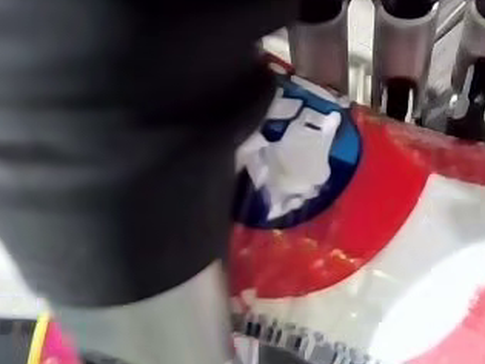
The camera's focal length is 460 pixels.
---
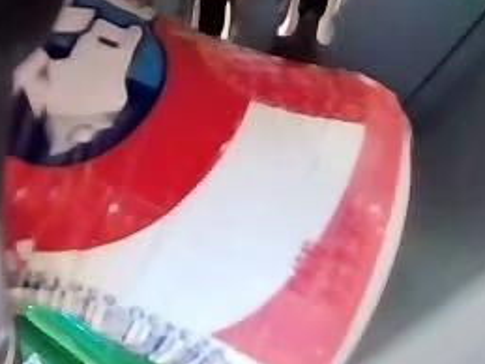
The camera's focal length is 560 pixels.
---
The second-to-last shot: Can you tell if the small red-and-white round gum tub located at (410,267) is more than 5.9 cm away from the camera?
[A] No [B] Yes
B
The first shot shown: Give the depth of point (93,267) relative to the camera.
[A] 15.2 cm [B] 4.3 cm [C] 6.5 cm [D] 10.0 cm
C
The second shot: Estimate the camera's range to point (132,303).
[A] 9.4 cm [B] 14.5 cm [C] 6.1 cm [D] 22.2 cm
A
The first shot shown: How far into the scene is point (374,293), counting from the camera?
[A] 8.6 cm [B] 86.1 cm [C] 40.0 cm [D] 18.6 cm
A
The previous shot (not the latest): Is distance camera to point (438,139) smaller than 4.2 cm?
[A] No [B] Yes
A
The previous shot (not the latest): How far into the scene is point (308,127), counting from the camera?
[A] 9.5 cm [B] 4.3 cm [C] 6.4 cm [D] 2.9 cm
A
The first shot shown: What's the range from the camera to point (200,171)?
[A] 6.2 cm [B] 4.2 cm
A
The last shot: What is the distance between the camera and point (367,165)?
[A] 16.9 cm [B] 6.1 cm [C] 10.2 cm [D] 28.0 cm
C
